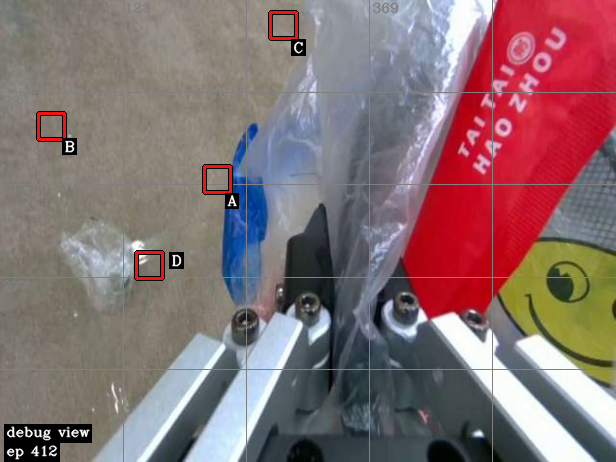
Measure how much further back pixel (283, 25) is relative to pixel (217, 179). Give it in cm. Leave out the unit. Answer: 32.4
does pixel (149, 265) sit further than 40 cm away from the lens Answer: yes
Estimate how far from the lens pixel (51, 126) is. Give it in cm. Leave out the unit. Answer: 52.5
